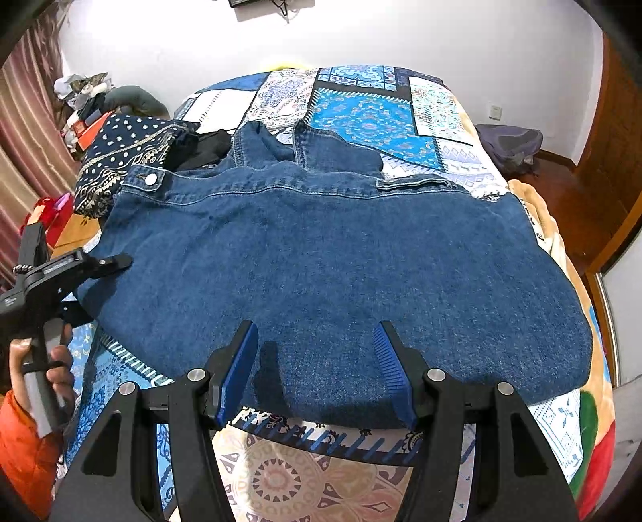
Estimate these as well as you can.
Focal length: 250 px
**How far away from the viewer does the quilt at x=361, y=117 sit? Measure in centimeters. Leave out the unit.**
44

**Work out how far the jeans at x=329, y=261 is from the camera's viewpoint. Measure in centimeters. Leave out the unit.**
17

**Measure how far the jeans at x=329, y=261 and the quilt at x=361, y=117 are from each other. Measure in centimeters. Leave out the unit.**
41

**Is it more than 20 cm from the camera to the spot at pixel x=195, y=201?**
Yes

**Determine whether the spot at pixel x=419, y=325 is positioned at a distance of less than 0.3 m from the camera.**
Yes

